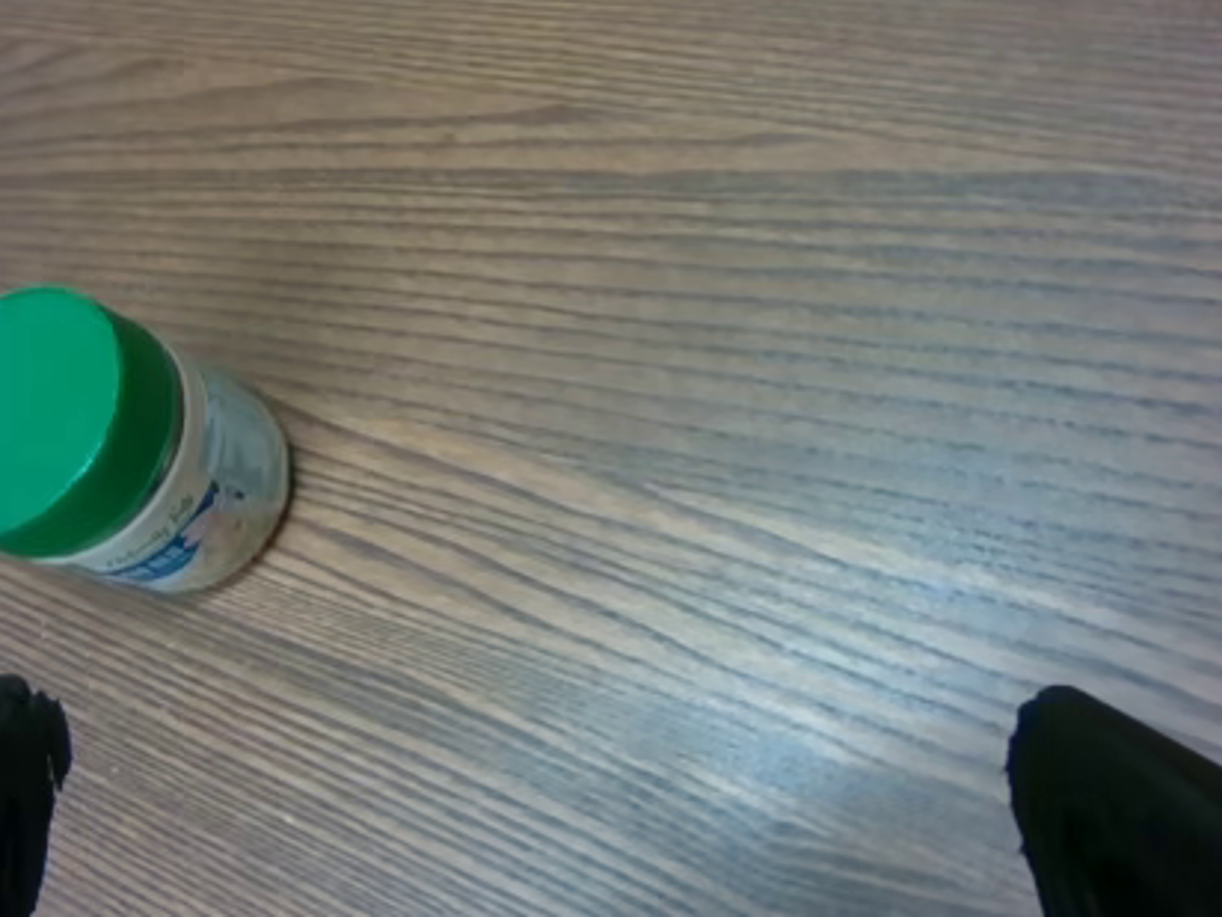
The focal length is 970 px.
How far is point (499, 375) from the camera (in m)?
0.297
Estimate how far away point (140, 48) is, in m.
0.396
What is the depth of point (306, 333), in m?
0.322
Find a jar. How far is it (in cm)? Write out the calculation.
Position in the image: (93, 455)
Edge pixels: (61, 568), (133, 326)
Span in pixels = sqrt((133 - 61)^2 + (568 - 326)^2) = 252 px
True span: about 6.2 cm
Depth = focal length * true span / span in pixels = 970 * 6.2 / 252 = 23.9 cm
